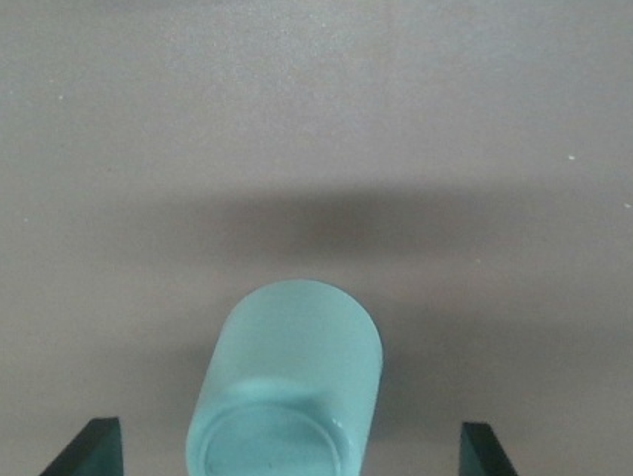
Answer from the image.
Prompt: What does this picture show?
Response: A pale blue-green cup-like object sits on a plain grey surface, with the dark tips of a gripper at the bottom edge.

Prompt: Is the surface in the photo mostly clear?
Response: Yes, mostly clear.

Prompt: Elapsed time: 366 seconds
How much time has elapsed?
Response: 366 seconds

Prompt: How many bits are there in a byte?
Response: Eight bits

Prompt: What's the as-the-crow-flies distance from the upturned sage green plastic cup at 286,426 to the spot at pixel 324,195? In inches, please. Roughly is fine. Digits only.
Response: 4

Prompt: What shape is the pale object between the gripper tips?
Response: Roughly cylindrical

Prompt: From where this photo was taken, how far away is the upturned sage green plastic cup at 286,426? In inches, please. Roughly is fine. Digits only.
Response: 7

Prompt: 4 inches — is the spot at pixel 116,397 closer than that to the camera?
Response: no

